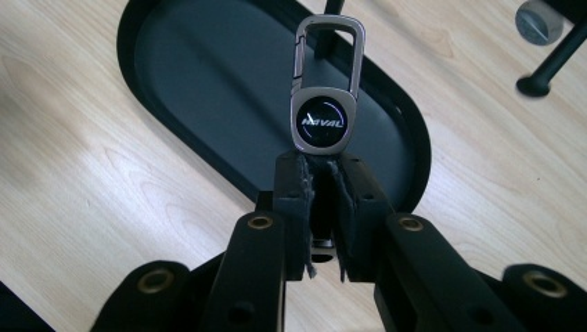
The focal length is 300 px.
(1) quick q: pixel (165, 184) under 19 inches from the cam?
Solution: yes
(2) Can you tell if the black oval metal tray at (172, 62) is more than 8 inches away from the camera?
Solution: yes
(3) Is pixel (263, 119) nearer to the point the photo was taken from than pixel (421, 311)?
Solution: no
(4) depth from camera for pixel (188, 244)
Measure in inches. Leave out the unit.
Solution: 10.4
